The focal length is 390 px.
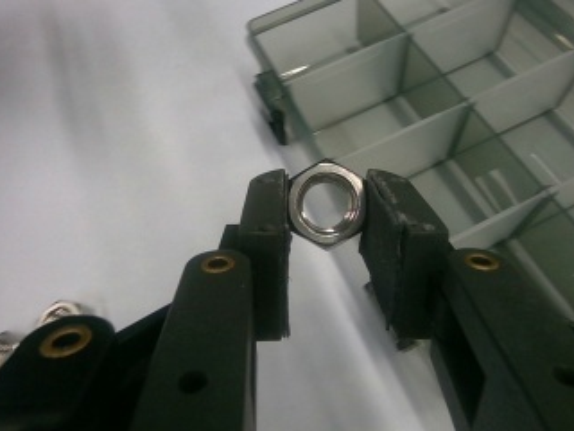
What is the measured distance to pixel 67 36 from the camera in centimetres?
28.8

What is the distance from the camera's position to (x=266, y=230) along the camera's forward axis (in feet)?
0.238

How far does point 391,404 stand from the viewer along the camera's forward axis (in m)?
0.149

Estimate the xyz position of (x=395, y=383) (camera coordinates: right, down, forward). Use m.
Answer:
(0.043, 0.066, 0.152)

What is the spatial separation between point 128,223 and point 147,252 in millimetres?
22

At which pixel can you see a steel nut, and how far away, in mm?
[327, 203], 193 mm

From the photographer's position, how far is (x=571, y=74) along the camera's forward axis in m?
0.171

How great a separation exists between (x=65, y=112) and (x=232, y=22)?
125mm

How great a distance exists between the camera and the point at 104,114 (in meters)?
0.247

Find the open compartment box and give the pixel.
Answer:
(494, 115)

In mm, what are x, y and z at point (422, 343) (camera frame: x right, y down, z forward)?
(55, 52, 156)

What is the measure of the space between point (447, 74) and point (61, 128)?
9.26 inches

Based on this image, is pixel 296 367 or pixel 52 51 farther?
pixel 52 51

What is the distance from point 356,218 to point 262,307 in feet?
0.100

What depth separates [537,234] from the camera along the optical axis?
0.150 metres

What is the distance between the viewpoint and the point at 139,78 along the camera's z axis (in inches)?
10.10

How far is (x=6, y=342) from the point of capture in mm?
180

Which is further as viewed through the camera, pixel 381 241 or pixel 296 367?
pixel 296 367

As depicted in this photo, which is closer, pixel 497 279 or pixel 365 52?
pixel 497 279
